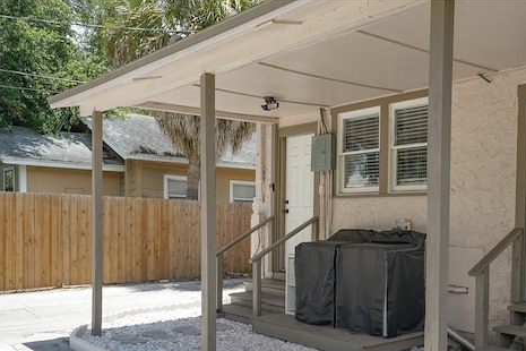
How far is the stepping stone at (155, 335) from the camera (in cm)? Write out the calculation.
Edges: (141, 335), (167, 334)
Actual size ≈ 30.0 cm
Apparent size = √((167 − 141)² + (335 − 334)²) = 26 px
Focal length ≈ 560 px
Distance from the camera = focal length × actual size ÷ apparent size = 560 × 30.0 ÷ 26 = 646.2 cm
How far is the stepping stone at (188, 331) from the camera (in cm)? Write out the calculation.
Edges: (172, 330), (200, 330)
Actual size ≈ 34.5 cm
Apparent size = 200 − 172 = 28 px
Distance from the camera = focal length × actual size ÷ apparent size = 560 × 34.5 ÷ 28 = 690.0 cm
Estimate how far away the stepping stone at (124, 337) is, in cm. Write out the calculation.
Edges: (111, 336), (137, 339)
Actual size ≈ 30.1 cm
Apparent size = √((137 − 111)² + (339 − 336)²) = 26 px
Distance from the camera = focal length × actual size ÷ apparent size = 560 × 30.1 ÷ 26 = 648.3 cm
